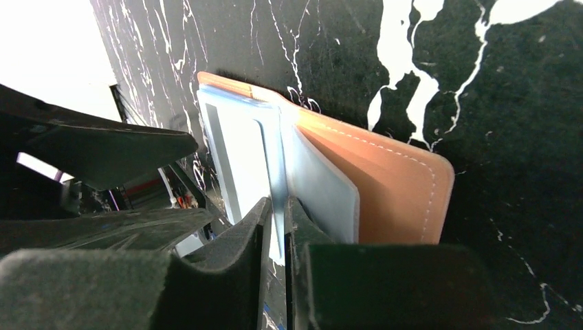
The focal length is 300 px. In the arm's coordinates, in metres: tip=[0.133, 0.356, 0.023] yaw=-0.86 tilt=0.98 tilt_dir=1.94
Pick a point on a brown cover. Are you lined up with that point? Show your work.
Brown cover: pixel (401, 175)
Going straight down, the gripper lands at: (277, 202)
Offset right in the image ≈ 0.059 m
Offset up in the image ≈ 0.049 m
Image right, in the arm's axes = (cos(yaw), sin(yaw)) = (cos(-0.86), sin(-0.86)) = (0.652, -0.758)
Image up, in the arm's axes = (-sin(yaw), cos(yaw)) = (0.758, 0.652)
Move = offset right × image right + offset up × image up = 0.059 × (0.652, -0.758) + 0.049 × (0.758, 0.652) = (0.076, -0.013) m
Goal = tip + move = (0.133, 0.356) + (0.076, -0.013) = (0.209, 0.343) m
Distance to move = √(0.076² + (-0.013)²) = 0.077 m
Lined up (within 0.02 m)? 0.077 ≥ 0.02, so no
